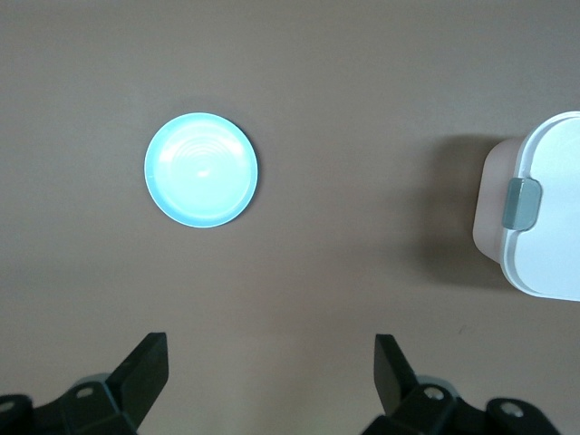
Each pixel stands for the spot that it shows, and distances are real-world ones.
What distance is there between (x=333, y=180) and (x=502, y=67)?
32.2cm

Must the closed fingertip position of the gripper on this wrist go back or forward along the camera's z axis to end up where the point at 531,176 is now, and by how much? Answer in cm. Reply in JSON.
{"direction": "forward", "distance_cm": 26.4}

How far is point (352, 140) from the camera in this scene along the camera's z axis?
57.6 centimetres

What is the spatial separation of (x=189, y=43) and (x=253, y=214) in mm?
293

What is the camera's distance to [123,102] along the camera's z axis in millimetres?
574

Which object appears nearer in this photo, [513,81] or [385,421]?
[385,421]

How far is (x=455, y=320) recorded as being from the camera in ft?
2.042

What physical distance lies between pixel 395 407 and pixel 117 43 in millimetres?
645

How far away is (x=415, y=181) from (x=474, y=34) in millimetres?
244

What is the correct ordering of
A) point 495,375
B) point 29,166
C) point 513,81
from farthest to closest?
1. point 495,375
2. point 29,166
3. point 513,81

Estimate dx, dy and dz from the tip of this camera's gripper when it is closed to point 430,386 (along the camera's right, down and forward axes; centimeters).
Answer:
(5.3, -1.1, -5.5)

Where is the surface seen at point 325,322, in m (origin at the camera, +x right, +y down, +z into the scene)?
(0.059, 0.180, 0.627)

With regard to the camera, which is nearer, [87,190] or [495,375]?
[87,190]

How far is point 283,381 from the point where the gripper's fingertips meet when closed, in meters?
0.537

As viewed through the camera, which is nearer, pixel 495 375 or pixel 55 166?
pixel 55 166

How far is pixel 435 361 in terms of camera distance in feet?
2.085

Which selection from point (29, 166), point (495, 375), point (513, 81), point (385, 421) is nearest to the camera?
point (385, 421)

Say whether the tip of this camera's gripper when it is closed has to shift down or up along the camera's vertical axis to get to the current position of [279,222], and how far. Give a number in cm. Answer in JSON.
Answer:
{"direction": "up", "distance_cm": 6.0}

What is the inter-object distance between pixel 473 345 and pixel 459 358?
1.37 inches

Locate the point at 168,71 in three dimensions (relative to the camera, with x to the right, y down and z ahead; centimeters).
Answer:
(-20.2, -24.3, 56.5)

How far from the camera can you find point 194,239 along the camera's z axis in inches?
23.92

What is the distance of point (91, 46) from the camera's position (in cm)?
56.1

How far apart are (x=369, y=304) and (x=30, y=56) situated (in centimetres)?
69.9

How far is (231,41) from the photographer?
555mm

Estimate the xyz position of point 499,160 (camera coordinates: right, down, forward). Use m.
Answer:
(0.303, -0.089, 0.510)

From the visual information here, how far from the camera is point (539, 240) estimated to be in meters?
0.439

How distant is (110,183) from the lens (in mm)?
595
